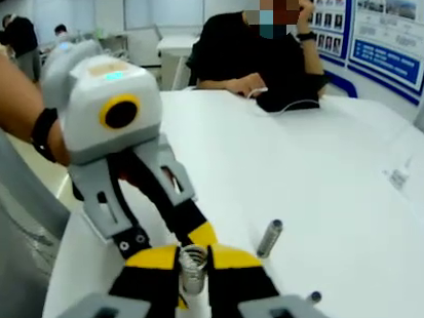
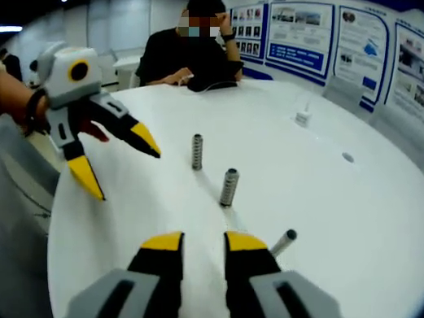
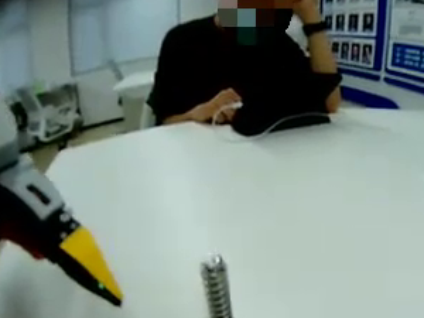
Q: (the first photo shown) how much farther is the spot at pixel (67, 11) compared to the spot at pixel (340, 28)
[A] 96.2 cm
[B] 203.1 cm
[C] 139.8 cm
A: [A] 96.2 cm
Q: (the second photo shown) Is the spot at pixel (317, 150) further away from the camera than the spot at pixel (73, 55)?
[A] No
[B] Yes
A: [B] Yes
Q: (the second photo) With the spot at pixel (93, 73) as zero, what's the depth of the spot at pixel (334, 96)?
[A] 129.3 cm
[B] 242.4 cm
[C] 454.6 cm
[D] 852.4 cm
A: [A] 129.3 cm
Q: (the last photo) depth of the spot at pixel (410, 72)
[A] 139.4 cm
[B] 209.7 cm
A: [B] 209.7 cm
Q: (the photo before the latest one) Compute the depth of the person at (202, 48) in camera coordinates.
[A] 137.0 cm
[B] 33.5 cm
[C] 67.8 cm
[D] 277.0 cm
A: [C] 67.8 cm
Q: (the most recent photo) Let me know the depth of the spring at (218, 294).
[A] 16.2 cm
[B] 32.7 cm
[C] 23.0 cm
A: [A] 16.2 cm
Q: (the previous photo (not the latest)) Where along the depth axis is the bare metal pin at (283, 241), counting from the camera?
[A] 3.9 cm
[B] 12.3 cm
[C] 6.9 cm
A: [B] 12.3 cm
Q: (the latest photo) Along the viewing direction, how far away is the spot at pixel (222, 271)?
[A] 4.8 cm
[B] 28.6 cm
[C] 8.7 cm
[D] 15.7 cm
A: [D] 15.7 cm
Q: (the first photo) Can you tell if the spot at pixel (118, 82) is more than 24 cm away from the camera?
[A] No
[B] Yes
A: [A] No
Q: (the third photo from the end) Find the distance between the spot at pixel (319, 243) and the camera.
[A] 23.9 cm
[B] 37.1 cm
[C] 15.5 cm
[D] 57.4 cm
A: [A] 23.9 cm
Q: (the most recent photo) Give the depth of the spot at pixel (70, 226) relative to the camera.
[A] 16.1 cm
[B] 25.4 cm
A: [A] 16.1 cm
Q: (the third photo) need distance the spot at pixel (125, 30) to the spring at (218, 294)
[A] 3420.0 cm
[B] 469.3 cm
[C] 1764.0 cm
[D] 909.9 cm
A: [B] 469.3 cm
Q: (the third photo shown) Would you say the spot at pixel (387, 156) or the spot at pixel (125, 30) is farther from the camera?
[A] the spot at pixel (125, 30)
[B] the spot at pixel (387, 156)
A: [A] the spot at pixel (125, 30)
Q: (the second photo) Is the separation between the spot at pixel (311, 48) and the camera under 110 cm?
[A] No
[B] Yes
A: [A] No
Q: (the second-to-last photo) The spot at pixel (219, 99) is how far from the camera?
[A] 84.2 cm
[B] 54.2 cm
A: [B] 54.2 cm
